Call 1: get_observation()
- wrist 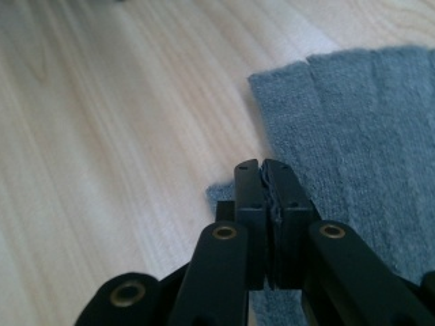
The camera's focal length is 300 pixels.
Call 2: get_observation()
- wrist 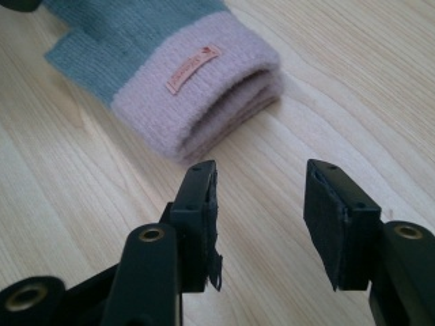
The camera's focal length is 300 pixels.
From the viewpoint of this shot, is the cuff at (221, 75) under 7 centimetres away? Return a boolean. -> False
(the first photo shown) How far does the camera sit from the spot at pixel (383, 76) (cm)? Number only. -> 10.8
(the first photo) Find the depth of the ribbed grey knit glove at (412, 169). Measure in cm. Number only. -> 9.7
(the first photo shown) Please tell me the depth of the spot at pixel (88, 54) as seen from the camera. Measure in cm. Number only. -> 14.0
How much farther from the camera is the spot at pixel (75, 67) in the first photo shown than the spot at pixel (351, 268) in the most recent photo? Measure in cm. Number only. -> 6.8
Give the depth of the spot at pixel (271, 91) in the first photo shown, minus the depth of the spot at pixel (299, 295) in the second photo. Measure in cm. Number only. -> -2.3
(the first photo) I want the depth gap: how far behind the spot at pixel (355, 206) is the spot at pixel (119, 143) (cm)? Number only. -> 3.1
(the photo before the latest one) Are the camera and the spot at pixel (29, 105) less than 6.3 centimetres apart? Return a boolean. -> False
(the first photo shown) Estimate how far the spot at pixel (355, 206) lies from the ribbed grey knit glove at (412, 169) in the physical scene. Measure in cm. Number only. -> 2.4
